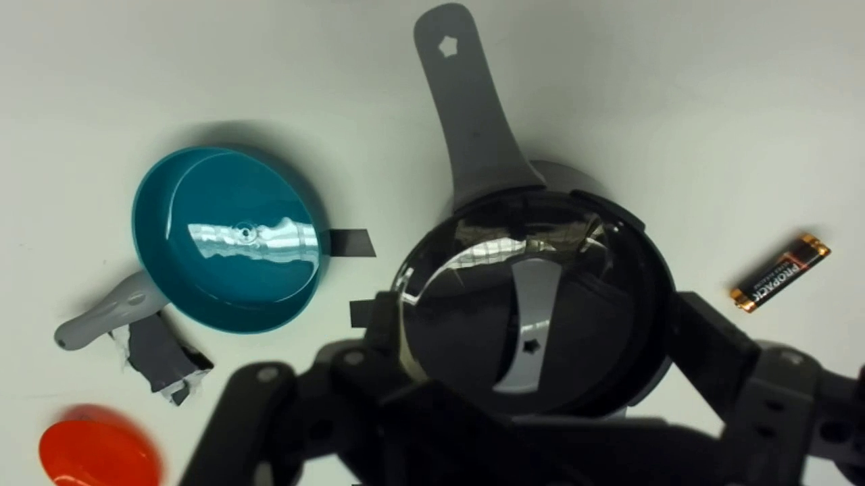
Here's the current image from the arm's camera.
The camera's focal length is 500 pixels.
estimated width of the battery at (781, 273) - 1.8 cm
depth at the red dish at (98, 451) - 37.9 cm
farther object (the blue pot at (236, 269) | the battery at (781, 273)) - the blue pot
